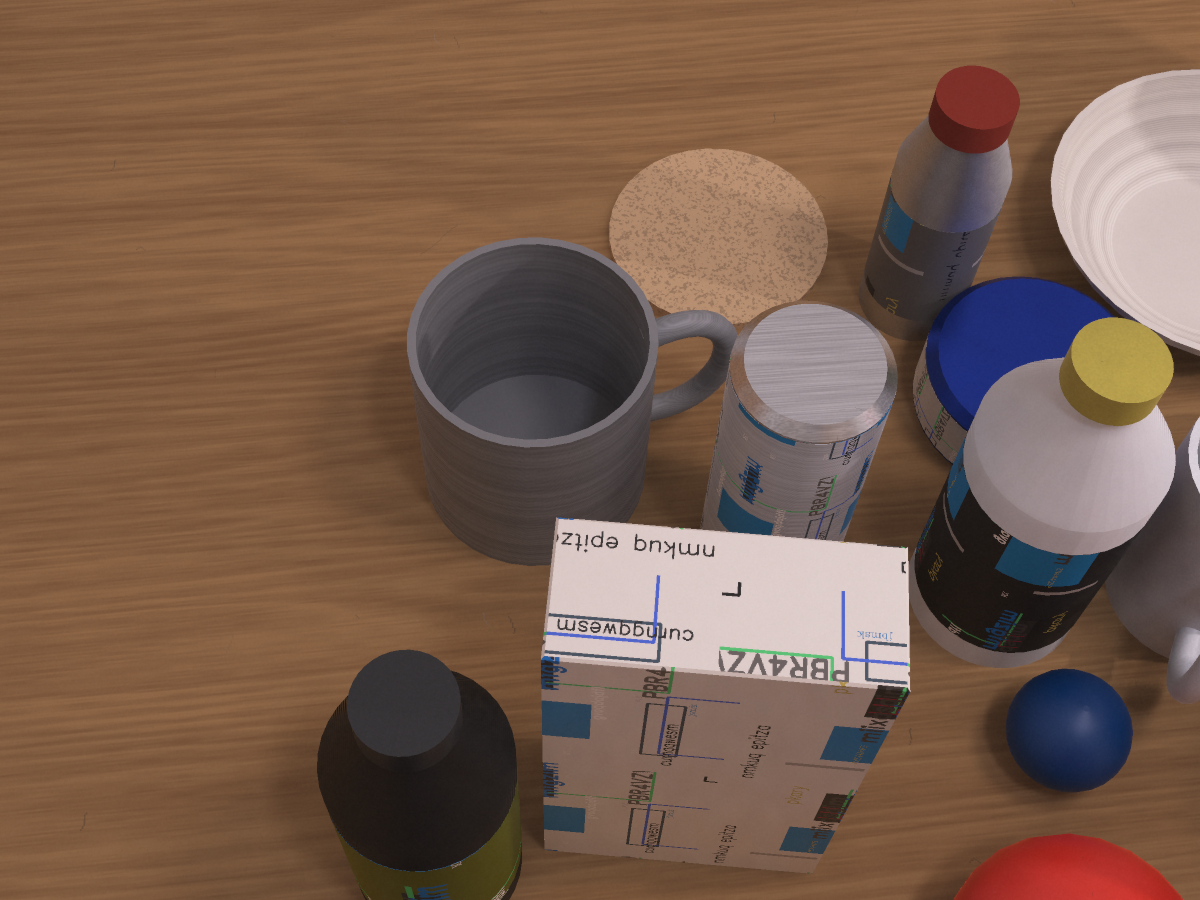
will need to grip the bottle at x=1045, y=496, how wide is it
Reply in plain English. I'd estimate 2.5 in.
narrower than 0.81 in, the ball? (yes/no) No.
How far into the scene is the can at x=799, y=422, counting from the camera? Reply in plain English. Depth: 19.1 in.
